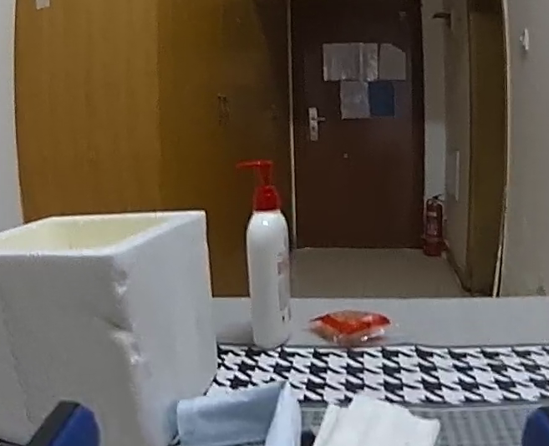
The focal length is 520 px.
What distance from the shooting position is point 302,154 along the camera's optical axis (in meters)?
4.05

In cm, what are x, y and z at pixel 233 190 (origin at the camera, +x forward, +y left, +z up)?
(246.5, 19.7, 15.9)

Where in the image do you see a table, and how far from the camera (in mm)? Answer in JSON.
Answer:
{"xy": [475, 314], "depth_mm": 595}

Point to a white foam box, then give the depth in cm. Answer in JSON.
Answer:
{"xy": [79, 325], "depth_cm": 31.6}

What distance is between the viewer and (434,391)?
1.404 ft

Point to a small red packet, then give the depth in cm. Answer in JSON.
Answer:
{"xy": [351, 325], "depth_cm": 53.8}

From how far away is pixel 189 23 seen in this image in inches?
70.76

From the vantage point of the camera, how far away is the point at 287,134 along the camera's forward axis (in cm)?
387.4

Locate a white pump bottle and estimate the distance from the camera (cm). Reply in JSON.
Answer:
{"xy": [267, 276], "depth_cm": 52.8}

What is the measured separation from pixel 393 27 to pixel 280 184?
1.55 m

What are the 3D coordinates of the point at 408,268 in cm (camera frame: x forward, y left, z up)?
(345.6, -92.4, -31.1)

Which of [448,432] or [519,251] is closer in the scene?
[448,432]

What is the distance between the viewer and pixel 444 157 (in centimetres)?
383.4

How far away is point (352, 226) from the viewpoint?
407.4cm

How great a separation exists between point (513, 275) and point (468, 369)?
169.3 centimetres

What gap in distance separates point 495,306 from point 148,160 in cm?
124.9

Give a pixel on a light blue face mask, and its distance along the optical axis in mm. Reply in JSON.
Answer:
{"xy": [229, 418], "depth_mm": 362}

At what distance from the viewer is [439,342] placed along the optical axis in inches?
20.67

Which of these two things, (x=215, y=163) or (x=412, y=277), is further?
(x=412, y=277)

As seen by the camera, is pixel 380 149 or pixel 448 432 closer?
pixel 448 432

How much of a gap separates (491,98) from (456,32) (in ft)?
2.27

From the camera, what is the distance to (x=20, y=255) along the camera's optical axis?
0.32 meters
